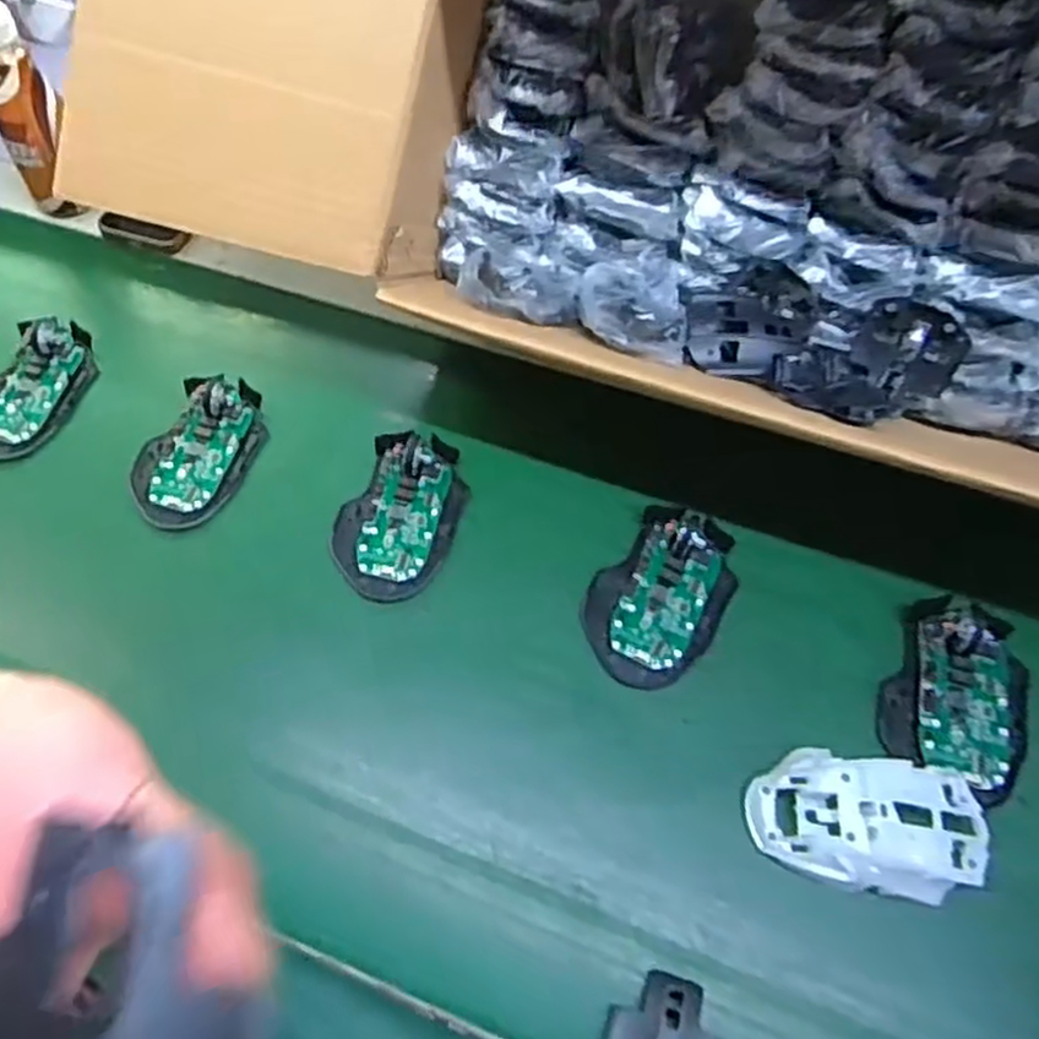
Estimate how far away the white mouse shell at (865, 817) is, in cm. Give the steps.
Edges: (742, 798), (989, 850)
Real size ≈ 13.2 cm
Size in pixels = √((989 − 742)² + (850 − 798)²) = 252 px
Focal length ≈ 890 px
Depth = focal length × real size ÷ size in pixels = 890 × 13.2 ÷ 252 = 46.6 cm
